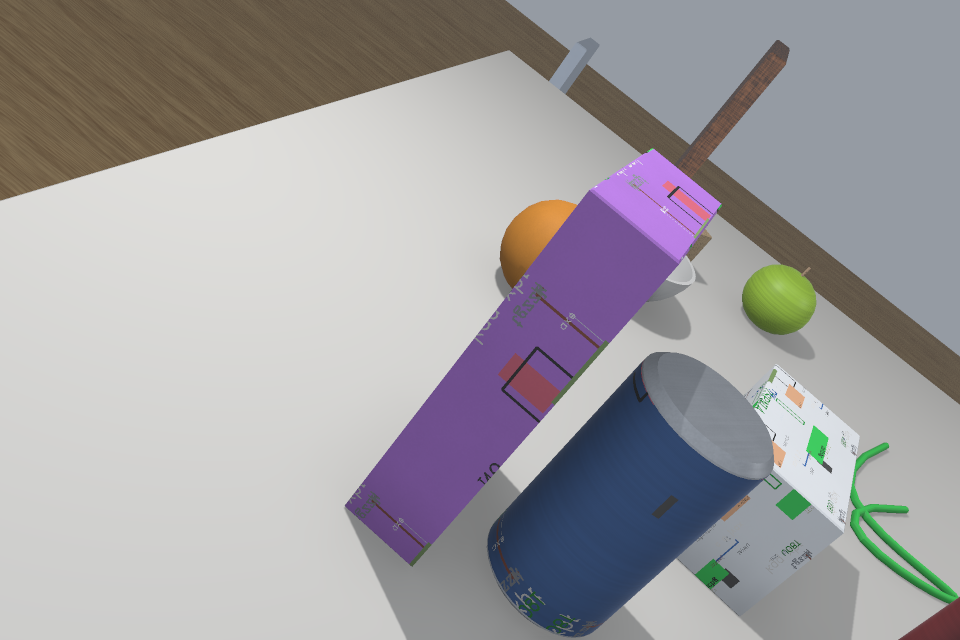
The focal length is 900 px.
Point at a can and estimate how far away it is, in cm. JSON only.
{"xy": [628, 494], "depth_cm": 35.1}
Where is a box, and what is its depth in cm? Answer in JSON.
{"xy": [534, 349], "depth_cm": 32.4}
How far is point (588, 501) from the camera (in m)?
0.36
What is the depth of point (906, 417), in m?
0.90
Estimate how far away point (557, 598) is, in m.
0.38
